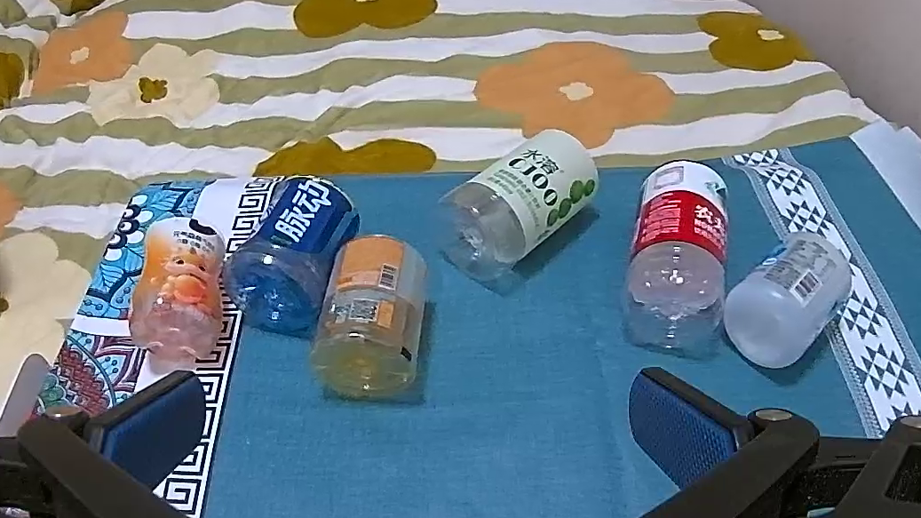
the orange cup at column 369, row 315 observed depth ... 345 mm.
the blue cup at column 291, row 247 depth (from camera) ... 386 mm.
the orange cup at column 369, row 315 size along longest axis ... 94 mm.
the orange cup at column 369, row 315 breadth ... 56 mm.
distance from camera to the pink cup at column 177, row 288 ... 370 mm.
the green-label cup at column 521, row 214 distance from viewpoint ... 404 mm.
